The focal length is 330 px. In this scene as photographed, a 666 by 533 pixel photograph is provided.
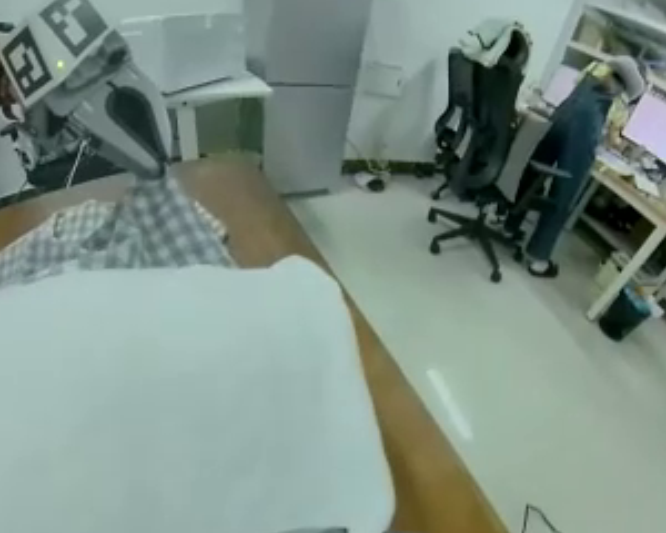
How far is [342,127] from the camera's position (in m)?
1.883

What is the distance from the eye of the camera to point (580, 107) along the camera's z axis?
143.4cm

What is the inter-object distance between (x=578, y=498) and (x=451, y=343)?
779mm

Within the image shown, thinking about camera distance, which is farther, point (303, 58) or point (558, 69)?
point (558, 69)

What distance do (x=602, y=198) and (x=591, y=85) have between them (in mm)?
1347

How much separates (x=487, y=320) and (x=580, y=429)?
0.632 meters

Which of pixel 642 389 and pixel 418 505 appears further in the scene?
pixel 642 389

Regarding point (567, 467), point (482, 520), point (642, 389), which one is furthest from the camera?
point (642, 389)

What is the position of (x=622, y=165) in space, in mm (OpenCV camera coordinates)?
(1572, -672, 1538)

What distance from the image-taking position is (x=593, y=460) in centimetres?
90.7

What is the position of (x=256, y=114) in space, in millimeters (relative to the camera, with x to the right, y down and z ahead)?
(-389, -777, 1726)

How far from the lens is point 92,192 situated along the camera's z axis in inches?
22.82

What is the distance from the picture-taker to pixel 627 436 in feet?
3.253

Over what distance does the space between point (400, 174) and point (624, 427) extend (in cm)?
218.3

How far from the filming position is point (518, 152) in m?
1.379

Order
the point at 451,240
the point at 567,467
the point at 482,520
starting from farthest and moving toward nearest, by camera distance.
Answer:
the point at 451,240, the point at 567,467, the point at 482,520

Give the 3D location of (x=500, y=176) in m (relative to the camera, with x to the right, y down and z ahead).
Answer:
(0.740, -0.438, 1.454)

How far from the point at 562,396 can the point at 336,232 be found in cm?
135.9

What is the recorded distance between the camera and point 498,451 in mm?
929

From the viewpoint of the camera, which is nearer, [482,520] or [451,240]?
[482,520]

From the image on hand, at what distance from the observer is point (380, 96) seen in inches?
84.19

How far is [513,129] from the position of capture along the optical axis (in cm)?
137.9

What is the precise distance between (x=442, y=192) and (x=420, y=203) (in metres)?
0.307
